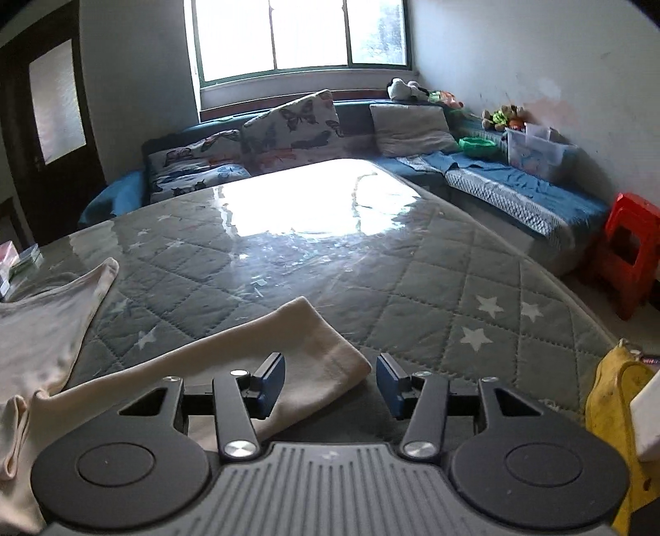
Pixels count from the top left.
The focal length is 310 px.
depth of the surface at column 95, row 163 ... 158.1 centimeters
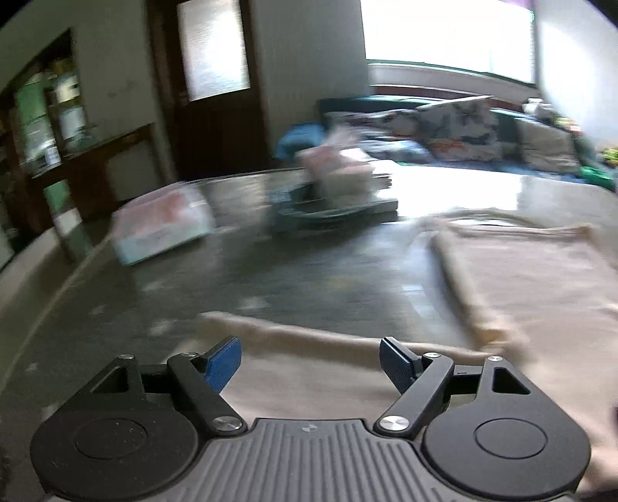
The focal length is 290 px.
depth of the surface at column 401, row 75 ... 205.1 centimeters
